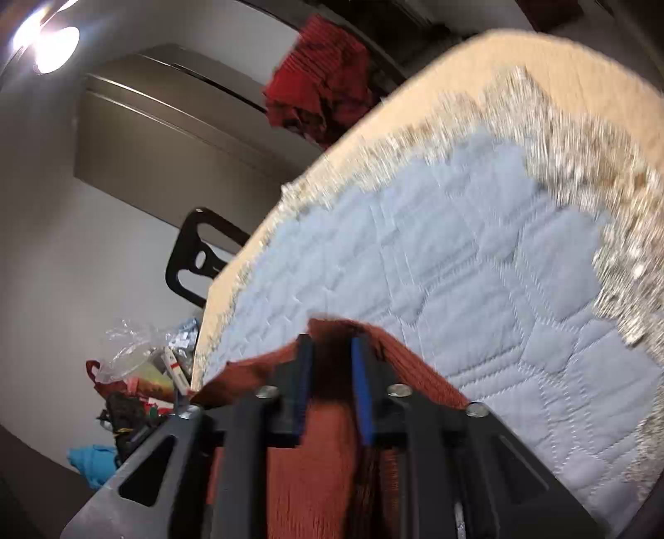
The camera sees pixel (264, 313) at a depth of 12 inches.
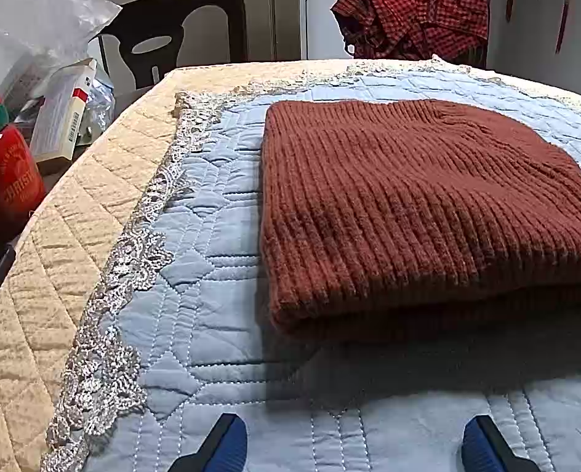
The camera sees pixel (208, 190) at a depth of 9 inches.
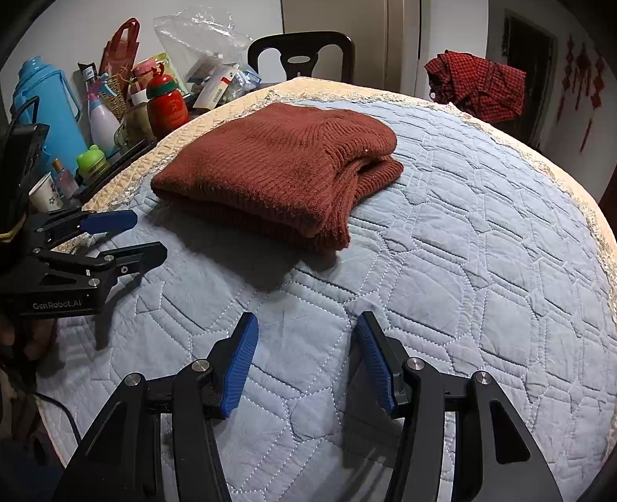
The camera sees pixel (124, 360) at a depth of 4 inches.
